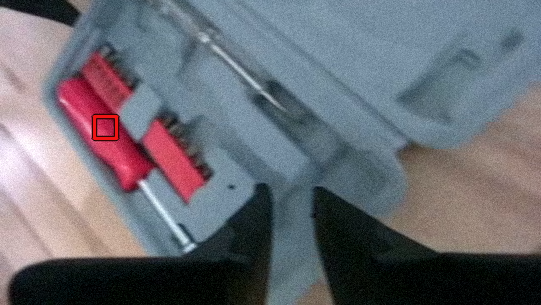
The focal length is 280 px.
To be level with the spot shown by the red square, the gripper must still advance 69mm.
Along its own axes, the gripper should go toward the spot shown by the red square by 112mm to the left and 11mm up.
